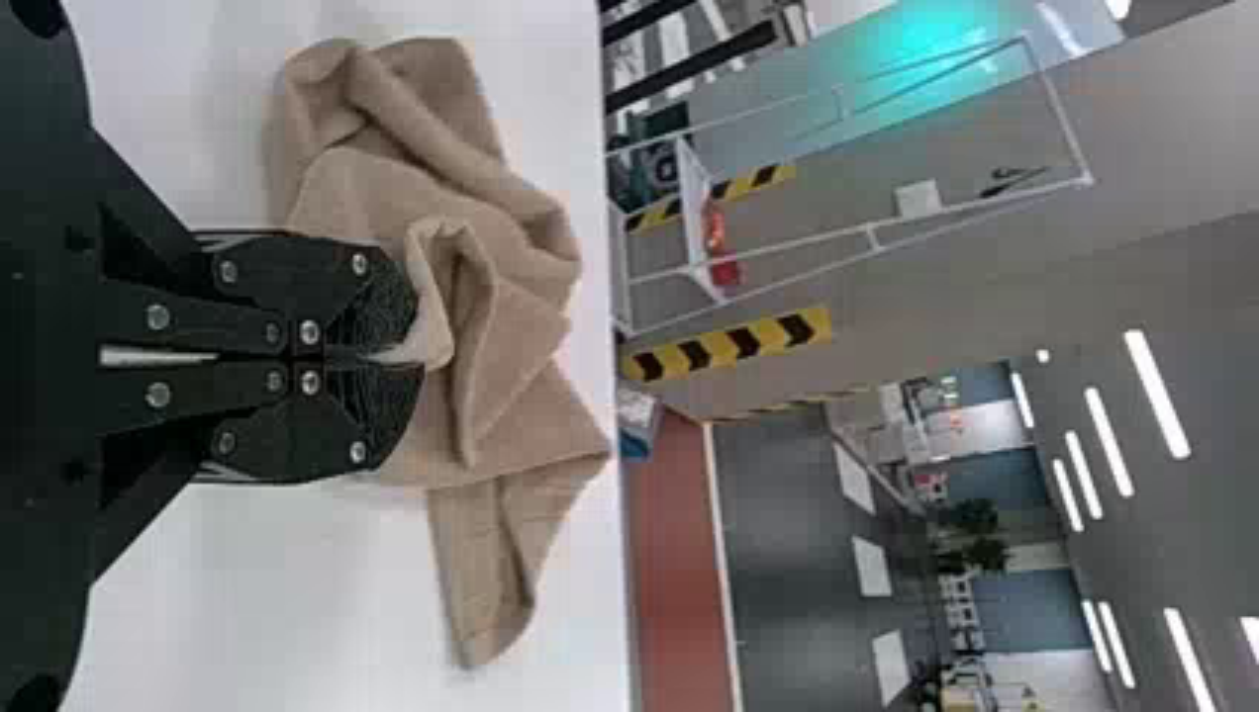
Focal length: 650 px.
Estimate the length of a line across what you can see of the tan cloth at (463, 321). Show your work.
Physical size ≈ 32.3 cm
Edges: (360, 48), (548, 544)
Size in the image = √((548 − 360)² + (544 − 48)²) = 530 px
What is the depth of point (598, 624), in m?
0.50
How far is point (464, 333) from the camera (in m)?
0.38
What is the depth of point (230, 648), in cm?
26.1
